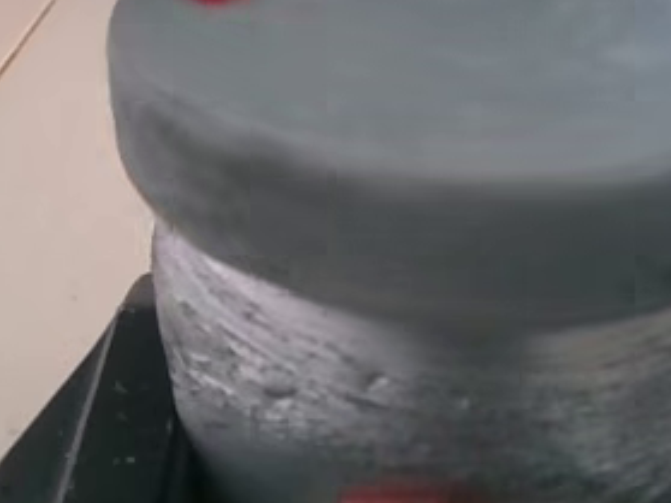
pixel 294,482 camera depth (inches) = 2.4
lens-to-pixel 239,482 distance (inches) = 2.5
camera depth of the jar at 460,472 (inches) = 2.2
Euclidean pixel 571,347–the jar at 460,472 (inches) = 0.4
